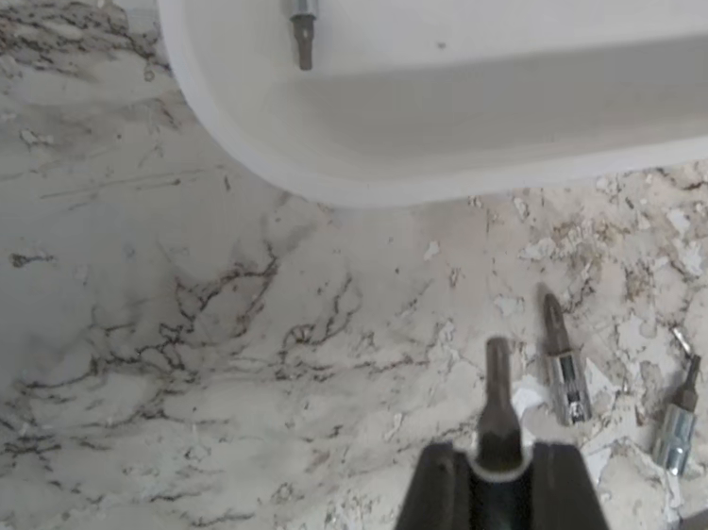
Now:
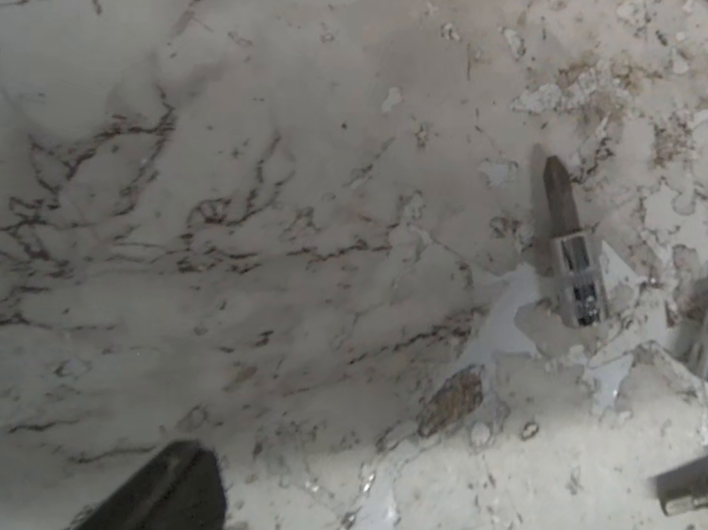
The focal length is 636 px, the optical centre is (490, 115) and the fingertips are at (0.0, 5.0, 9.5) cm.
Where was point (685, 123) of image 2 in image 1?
[648, 267]
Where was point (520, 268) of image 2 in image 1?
[524, 378]
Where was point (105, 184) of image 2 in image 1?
[226, 314]
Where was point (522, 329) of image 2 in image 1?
[527, 426]
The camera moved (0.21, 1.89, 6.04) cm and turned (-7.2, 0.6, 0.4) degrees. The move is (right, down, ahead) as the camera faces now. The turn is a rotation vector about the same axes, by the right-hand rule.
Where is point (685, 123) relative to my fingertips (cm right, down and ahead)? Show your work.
In image 1: (648, 267)
Lens distortion: small, but non-square pixels can throw off triangulation
Depth by eye ≈ 16.2 cm
Right of the camera = (x − centre x) × depth / focal length = (685 − 490) × 16.2 / 636 = 5.0 cm
Down from the camera = (y − centre y) × depth / focal length = (123 − 115) × 16.2 / 636 = 0.2 cm
Offset = (right, down, depth) − fingertips = (5.0, 0.2, 16.2) − (0.0, 5.0, 9.5) = (5.0, -4.8, 6.7) cm
Between the fingers? no
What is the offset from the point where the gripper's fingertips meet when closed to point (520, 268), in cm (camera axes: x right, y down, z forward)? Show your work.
In image 1: (524, 378)
Lens distortion: small, but non-square pixels can throw off triangulation
Depth by eye ≈ 15.4 cm
Right of the camera ≈ 0.7 cm
Down from the camera ≈ 3.5 cm
Offset = (right, down, depth) − fingertips = (0.7, 3.5, 15.4) − (0.0, 5.0, 9.5) = (0.7, -1.5, 5.9) cm
Between the fingers? no
